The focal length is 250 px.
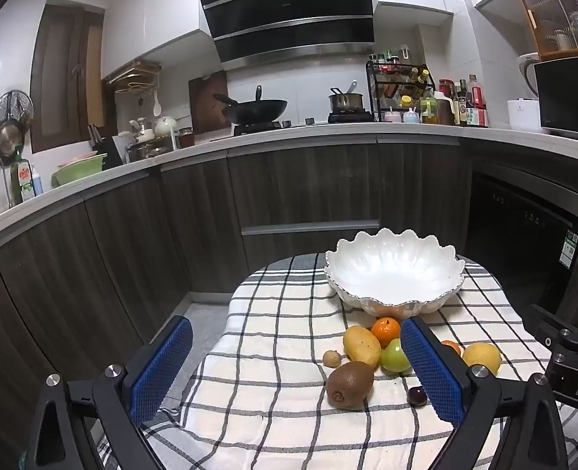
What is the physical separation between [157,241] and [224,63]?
3.536ft

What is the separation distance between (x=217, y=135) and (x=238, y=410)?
60.60 inches

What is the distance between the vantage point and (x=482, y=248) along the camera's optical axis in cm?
77.2

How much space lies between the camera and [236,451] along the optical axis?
0.21 meters

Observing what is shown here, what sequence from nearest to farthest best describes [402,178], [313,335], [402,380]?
[402,380] < [313,335] < [402,178]

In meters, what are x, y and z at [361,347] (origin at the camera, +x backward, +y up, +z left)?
(-0.321, -0.158, -0.101)

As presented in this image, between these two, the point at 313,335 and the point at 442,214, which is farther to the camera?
the point at 442,214

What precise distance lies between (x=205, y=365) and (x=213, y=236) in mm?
837

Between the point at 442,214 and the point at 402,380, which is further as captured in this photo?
the point at 442,214

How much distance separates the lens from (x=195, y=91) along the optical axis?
4.535 feet

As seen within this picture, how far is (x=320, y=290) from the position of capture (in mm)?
519

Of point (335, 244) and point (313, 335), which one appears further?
point (335, 244)

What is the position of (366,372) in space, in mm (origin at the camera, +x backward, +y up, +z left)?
(-262, -165, -93)

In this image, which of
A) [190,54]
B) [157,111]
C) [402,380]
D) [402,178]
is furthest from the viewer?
[157,111]

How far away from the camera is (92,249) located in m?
0.69

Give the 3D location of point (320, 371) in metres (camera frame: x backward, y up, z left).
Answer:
(-0.320, -0.193, -0.044)

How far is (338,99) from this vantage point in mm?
1046

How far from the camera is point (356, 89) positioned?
50.21 inches

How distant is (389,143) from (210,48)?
4.102ft

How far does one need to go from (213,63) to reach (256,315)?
1.57 metres

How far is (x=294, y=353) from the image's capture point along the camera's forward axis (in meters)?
0.36

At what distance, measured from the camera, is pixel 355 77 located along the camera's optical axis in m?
1.24

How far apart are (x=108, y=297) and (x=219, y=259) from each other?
56.3cm
